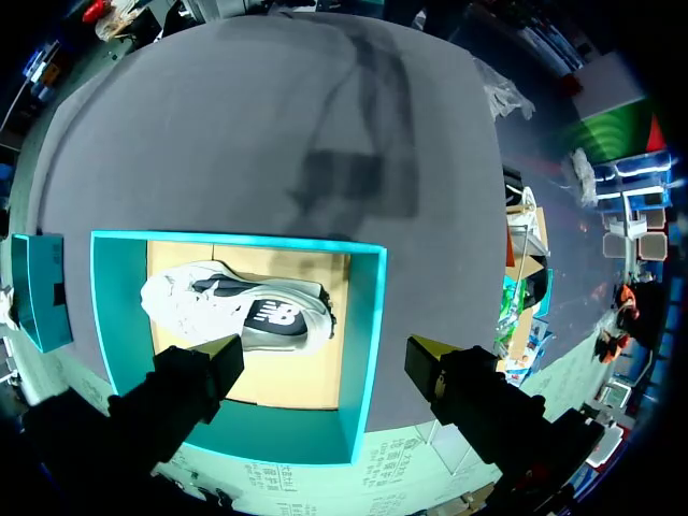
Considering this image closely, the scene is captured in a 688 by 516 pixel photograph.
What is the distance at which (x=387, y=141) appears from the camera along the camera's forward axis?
34.6cm

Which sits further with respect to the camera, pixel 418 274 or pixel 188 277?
pixel 418 274

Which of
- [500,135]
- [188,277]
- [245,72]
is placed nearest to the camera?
[188,277]

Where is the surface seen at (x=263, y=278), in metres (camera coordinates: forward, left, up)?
(0.330, 0.107, -0.033)

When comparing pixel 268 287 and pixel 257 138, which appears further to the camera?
pixel 257 138

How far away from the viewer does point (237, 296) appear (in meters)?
0.23

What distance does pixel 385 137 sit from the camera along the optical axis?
345mm

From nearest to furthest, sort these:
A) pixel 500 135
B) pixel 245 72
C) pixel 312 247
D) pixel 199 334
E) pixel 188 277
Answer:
pixel 312 247 → pixel 199 334 → pixel 188 277 → pixel 245 72 → pixel 500 135

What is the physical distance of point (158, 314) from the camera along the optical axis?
0.790 ft

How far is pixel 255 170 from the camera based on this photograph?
32.4 cm

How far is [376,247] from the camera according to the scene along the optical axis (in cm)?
20.7

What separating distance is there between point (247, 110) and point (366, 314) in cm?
37.8

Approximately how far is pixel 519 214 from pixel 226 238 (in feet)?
3.54

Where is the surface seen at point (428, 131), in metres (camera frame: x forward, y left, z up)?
(0.354, -0.175, 0.235)

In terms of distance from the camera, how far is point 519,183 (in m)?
0.80

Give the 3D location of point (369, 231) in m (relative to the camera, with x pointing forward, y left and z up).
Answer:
(0.347, -0.053, 0.039)

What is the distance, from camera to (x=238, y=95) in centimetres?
31.2

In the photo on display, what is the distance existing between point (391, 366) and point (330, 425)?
150 mm

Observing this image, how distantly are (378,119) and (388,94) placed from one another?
7.3 cm

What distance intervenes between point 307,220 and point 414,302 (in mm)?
219

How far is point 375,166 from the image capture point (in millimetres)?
345

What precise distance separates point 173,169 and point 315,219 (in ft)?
0.91
